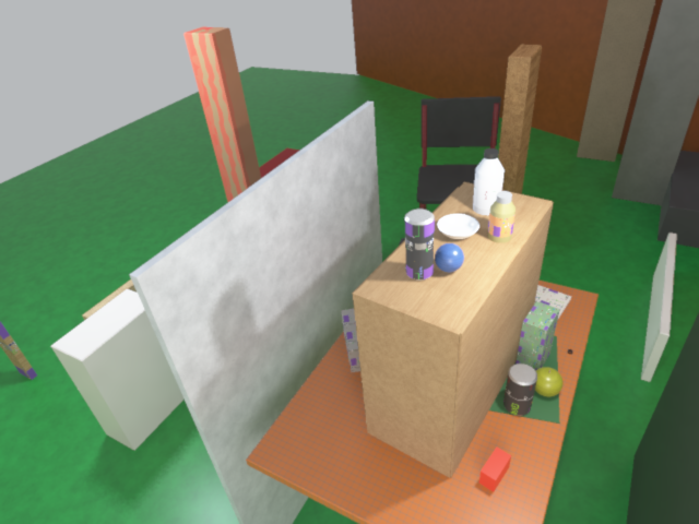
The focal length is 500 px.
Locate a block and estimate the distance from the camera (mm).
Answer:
(495, 469), 1067 mm

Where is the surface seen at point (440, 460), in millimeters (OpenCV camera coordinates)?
(200, 435, 1091)

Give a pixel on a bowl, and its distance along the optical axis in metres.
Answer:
[458, 226], 1.101 metres

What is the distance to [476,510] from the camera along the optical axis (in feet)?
3.442

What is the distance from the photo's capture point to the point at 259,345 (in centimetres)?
132.3

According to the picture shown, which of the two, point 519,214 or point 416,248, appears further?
point 519,214

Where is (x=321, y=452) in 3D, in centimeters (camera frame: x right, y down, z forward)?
(-6.7, 45.6, 118.9)

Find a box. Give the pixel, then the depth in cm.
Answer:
(537, 335), 124.4 cm

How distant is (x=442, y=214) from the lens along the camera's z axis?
1154mm

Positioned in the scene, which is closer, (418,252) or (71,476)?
(418,252)

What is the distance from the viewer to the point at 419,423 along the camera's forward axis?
1.060m

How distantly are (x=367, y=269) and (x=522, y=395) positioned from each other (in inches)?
31.47

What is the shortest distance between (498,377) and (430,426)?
0.272 meters

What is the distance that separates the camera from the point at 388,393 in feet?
3.509

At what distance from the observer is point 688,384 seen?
1.328 metres

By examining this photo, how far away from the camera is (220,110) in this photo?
2.012 meters

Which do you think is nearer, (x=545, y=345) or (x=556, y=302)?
(x=545, y=345)

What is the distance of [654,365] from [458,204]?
1.452m

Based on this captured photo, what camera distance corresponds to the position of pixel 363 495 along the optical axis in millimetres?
1096

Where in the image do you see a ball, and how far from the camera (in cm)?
(449,258), 94.4 cm

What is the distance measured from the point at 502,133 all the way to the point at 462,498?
211.7 cm
